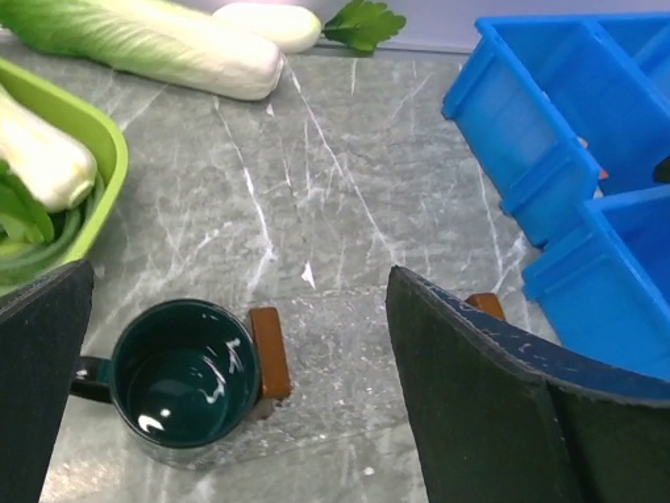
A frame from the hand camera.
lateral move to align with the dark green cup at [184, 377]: left by 49 mm
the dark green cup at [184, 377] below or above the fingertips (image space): below
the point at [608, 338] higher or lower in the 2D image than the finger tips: lower
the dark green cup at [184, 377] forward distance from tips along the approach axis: 66 mm
